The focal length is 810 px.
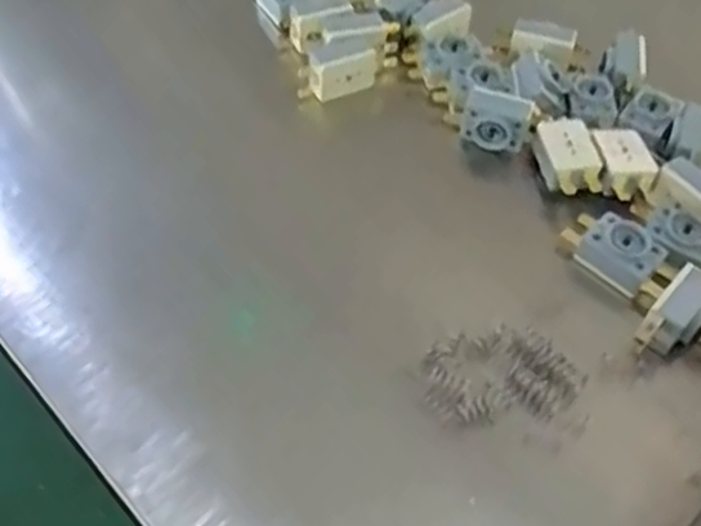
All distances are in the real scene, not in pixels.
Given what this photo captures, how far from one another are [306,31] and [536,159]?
0.537 feet

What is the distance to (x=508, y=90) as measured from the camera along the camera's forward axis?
483 mm

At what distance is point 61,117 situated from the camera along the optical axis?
1.089 m

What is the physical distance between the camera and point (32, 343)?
38.8cm

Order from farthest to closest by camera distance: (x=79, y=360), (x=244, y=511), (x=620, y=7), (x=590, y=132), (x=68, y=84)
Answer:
1. (x=68, y=84)
2. (x=620, y=7)
3. (x=590, y=132)
4. (x=79, y=360)
5. (x=244, y=511)

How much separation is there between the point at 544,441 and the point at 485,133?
0.187m

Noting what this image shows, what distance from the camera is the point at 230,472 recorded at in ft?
1.154

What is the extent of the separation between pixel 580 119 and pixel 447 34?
0.332 ft

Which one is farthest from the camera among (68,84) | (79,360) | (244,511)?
(68,84)

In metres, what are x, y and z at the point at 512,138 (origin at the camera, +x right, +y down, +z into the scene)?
(0.093, -0.071, 0.468)

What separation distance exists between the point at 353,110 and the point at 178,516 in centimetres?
27.5

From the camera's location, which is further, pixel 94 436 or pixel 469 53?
pixel 469 53

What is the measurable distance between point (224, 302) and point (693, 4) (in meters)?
0.429

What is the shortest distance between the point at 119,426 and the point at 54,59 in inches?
30.58

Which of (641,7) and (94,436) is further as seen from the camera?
(641,7)

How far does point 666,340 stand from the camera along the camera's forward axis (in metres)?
0.387

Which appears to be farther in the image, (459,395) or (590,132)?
(590,132)

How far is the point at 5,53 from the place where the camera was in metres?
0.977

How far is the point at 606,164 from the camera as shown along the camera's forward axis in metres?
0.442

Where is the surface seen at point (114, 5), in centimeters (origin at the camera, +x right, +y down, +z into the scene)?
(-29.3, -31.8, 99.9)

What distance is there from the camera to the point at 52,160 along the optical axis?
1.133 meters

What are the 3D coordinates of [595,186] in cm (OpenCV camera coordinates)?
(13.4, -4.2, 44.6)

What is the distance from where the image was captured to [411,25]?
0.513 m
